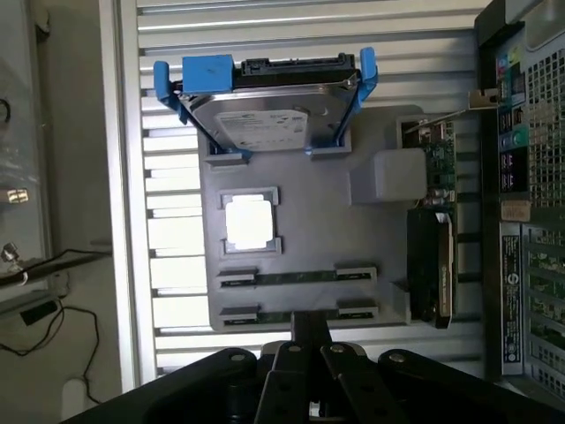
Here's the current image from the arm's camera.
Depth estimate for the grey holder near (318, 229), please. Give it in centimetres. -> About 33 cm.
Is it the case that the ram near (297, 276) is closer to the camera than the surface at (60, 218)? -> Yes.
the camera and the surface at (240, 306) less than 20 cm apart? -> No.
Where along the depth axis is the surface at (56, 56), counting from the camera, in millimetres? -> The camera is 1196 mm from the surface at (56, 56).
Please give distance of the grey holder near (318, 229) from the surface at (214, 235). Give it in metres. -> 0.10 m or so.
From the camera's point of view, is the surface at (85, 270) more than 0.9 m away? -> Yes.
